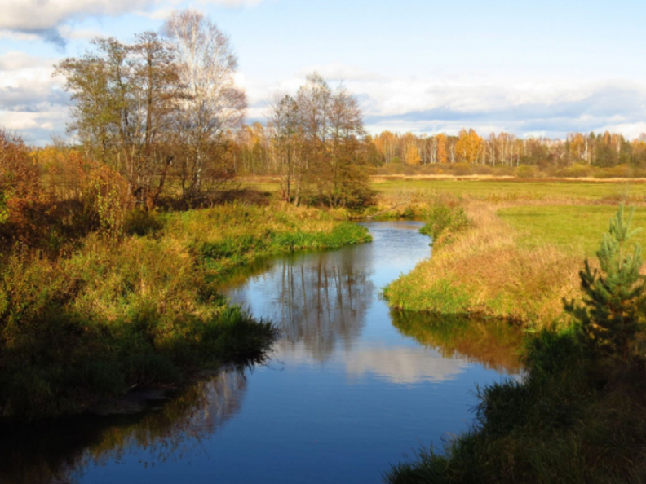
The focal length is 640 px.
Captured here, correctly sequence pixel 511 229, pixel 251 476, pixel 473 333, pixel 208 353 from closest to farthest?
pixel 251 476 < pixel 208 353 < pixel 473 333 < pixel 511 229

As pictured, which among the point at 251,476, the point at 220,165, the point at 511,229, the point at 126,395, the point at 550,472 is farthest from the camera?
the point at 220,165

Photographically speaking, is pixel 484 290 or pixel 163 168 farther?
pixel 163 168

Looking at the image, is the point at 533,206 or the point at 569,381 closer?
the point at 569,381

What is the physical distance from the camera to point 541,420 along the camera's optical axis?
359 inches

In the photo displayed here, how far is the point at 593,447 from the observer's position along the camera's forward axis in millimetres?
7429

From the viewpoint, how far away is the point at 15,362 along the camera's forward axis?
10.9 m

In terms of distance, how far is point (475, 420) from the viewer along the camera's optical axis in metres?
10.6

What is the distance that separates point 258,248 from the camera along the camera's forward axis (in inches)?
1219

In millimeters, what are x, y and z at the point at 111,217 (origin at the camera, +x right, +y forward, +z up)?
(-5687, 17128, 647)

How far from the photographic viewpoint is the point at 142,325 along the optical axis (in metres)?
13.3

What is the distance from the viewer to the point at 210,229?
28386 millimetres

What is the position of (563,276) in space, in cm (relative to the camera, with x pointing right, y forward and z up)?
(585, 1586, -84)

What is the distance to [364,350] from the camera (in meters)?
15.0

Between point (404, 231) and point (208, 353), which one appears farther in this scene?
point (404, 231)

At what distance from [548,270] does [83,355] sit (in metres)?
11.2

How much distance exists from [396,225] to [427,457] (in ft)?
120

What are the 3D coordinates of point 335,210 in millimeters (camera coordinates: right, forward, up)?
(892, 45824, 2237)

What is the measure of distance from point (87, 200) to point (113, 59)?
1387 cm

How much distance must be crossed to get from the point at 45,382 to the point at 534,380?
8148 millimetres

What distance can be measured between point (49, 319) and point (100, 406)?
7.59 ft

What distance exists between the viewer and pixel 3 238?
14.7 metres

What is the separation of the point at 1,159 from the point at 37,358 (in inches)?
202
